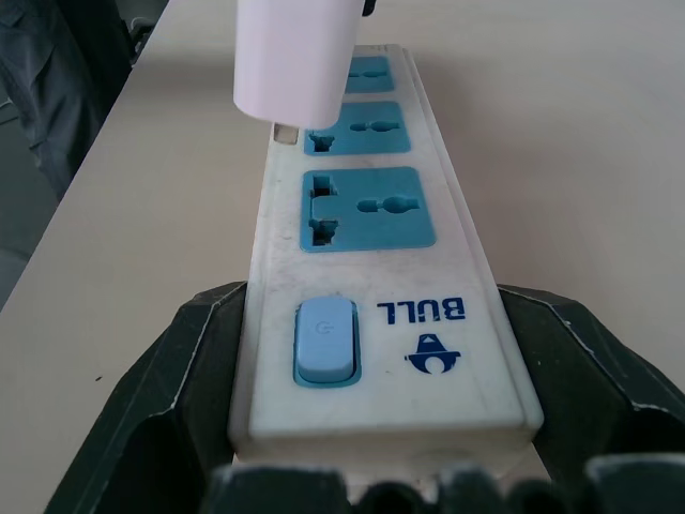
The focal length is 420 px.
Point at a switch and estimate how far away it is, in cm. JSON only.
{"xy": [324, 334], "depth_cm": 7.8}
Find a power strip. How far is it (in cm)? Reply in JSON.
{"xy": [393, 375], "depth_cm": 7.5}
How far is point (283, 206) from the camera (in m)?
0.11
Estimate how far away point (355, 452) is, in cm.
7.3
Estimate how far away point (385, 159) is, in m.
0.12
